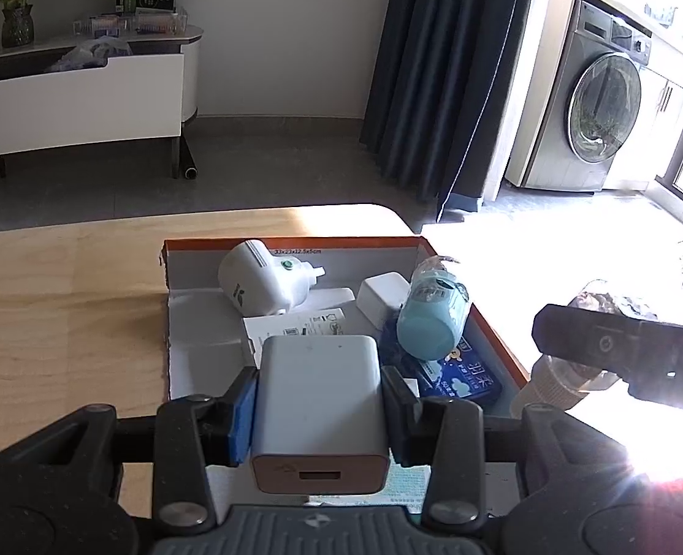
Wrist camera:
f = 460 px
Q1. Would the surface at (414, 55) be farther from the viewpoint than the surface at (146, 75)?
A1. Yes

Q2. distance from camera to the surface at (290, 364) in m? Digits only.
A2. 0.14

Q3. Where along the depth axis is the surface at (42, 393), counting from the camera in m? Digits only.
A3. 0.26

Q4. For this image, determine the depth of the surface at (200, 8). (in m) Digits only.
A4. 1.27

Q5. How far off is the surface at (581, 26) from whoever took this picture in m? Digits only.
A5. 1.30

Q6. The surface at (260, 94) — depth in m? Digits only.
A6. 1.56

